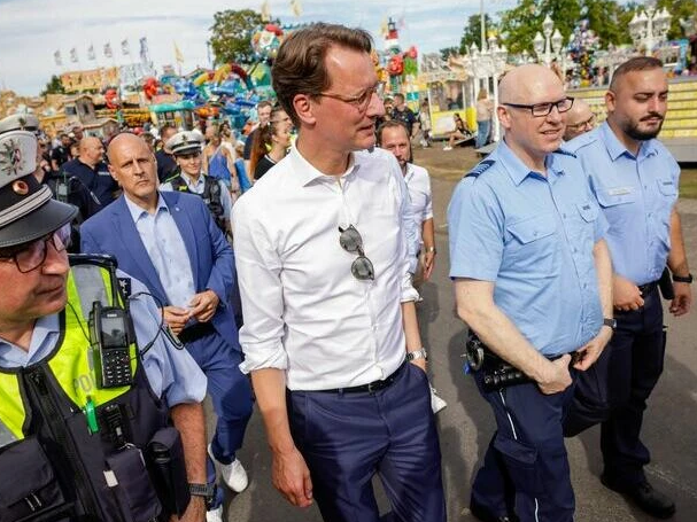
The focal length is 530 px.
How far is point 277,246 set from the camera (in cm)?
181

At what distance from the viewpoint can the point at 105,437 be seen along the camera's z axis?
1.37 meters

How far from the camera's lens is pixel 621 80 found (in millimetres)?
2736

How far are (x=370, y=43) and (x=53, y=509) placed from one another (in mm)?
1680

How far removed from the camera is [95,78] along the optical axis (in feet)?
248

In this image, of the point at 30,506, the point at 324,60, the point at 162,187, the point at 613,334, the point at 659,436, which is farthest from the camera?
the point at 162,187

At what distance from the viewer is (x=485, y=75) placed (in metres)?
20.1

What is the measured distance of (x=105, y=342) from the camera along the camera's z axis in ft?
4.55

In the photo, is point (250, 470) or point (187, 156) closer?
point (250, 470)

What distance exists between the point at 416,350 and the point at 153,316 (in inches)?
40.8

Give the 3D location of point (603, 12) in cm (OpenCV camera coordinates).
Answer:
(1712, -1673, 3593)

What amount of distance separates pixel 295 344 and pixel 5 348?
2.95 ft

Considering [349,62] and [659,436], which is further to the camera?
[659,436]

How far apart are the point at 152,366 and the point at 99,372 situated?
22 cm

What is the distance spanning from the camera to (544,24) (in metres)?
15.1

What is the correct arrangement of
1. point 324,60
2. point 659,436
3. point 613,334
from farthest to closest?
1. point 659,436
2. point 613,334
3. point 324,60

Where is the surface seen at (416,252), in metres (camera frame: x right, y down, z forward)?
(0.52, -0.06, 4.09)

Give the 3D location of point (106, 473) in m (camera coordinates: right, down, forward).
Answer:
(-0.62, 0.55, 1.37)

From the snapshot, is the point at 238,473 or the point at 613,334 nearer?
the point at 613,334

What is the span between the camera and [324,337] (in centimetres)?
189

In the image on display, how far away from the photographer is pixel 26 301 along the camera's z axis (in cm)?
130

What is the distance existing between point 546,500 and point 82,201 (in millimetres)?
5162

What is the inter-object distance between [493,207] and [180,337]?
1861 mm
